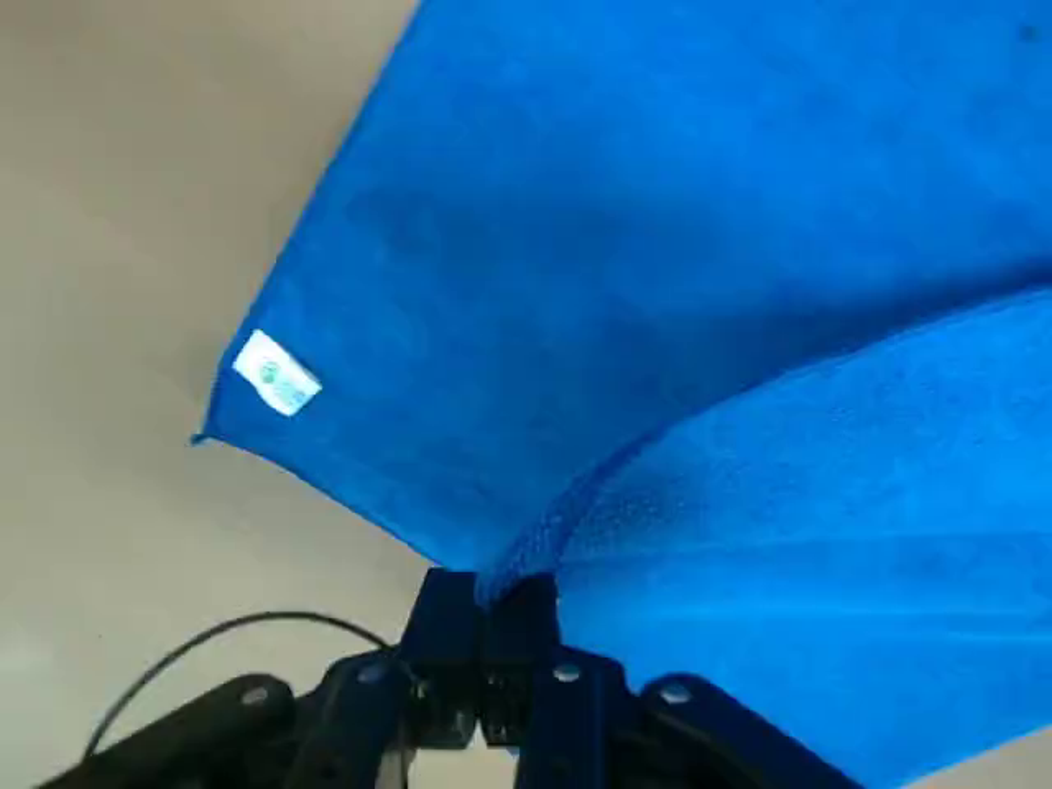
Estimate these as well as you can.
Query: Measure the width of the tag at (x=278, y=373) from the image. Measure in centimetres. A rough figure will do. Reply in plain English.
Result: The span of the tag at (x=278, y=373) from edge to edge is 4 cm.
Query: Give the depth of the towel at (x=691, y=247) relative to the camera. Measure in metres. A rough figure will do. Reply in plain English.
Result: The distance between the lens and the towel at (x=691, y=247) is 0.22 m.
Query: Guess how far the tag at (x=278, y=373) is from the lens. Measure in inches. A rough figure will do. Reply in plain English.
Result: In camera coordinates, the tag at (x=278, y=373) has a depth of 11 in.
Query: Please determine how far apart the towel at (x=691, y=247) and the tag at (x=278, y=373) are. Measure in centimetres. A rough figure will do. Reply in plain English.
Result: Straight-line distance, the towel at (x=691, y=247) to the tag at (x=278, y=373): 17 cm.
